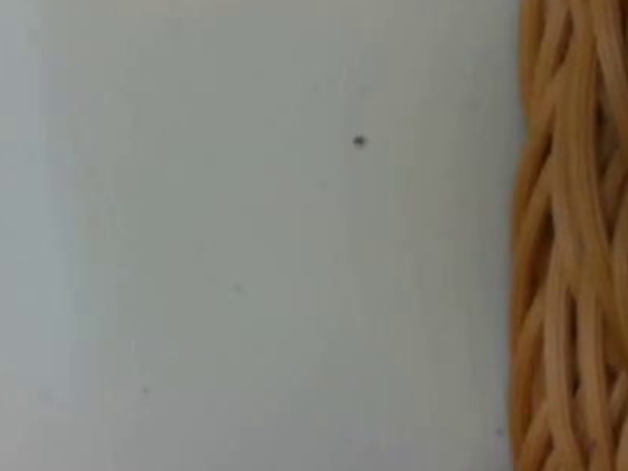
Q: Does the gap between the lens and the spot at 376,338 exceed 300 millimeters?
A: no
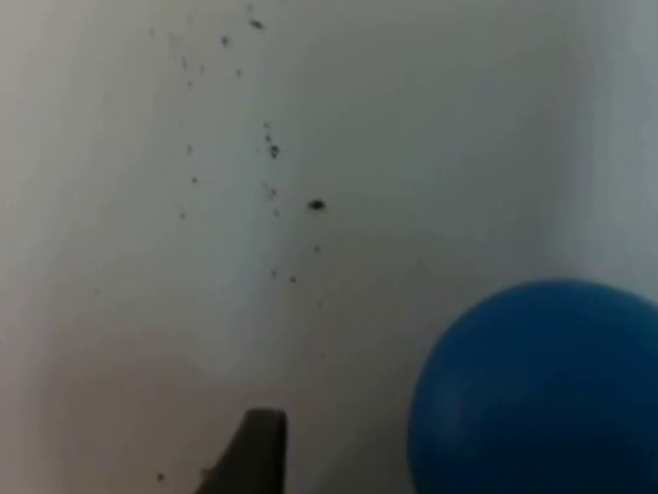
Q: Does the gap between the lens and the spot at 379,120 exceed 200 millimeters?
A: no
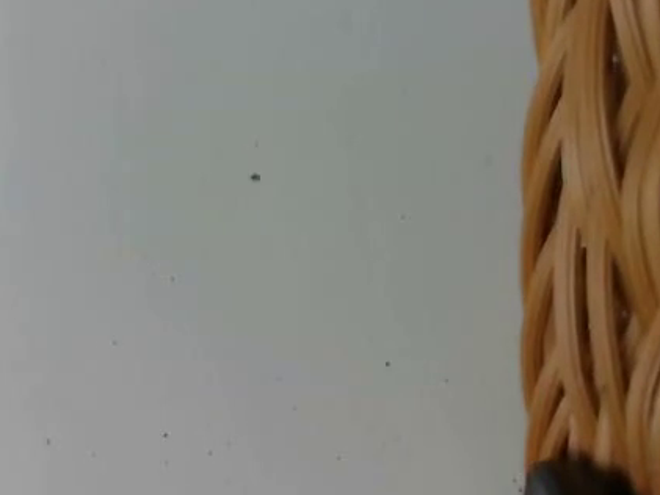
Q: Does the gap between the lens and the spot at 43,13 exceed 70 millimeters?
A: yes
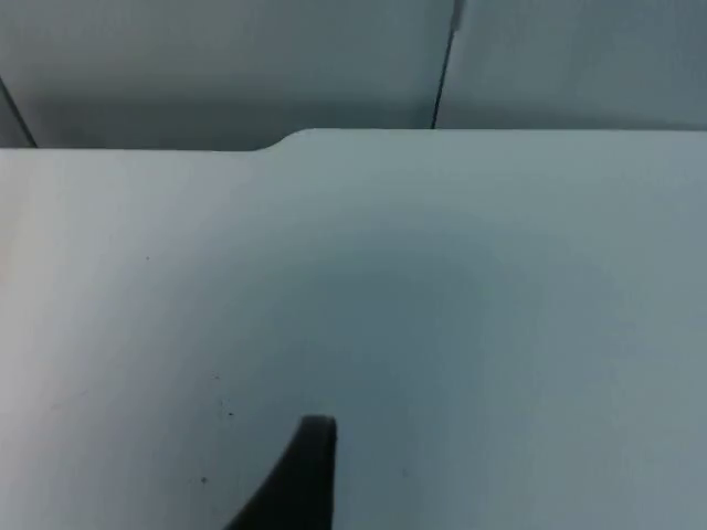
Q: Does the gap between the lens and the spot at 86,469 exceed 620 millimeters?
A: no
